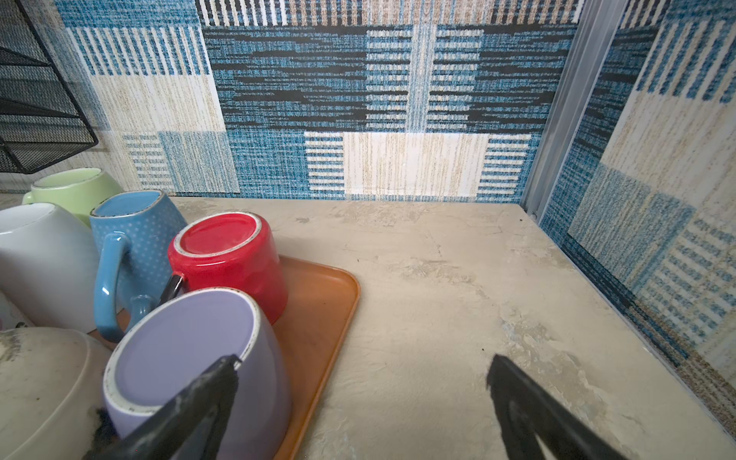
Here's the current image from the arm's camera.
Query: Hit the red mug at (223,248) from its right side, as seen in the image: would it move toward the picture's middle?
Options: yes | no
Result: no
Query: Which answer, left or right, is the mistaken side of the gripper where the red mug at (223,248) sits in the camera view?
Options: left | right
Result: right
